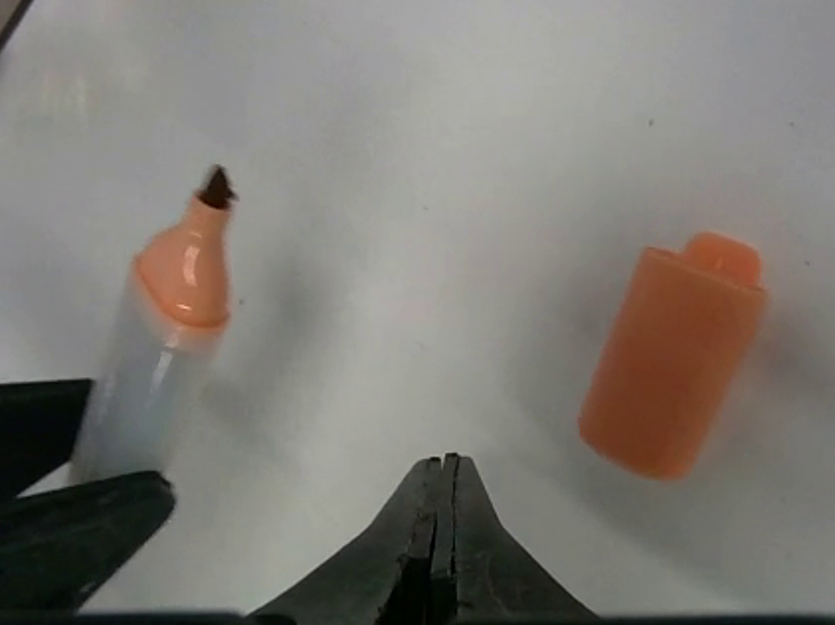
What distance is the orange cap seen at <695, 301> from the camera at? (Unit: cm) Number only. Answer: 13.2
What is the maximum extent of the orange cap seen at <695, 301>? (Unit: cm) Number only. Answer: 4.6
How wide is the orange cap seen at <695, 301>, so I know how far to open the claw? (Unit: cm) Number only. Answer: 2.2
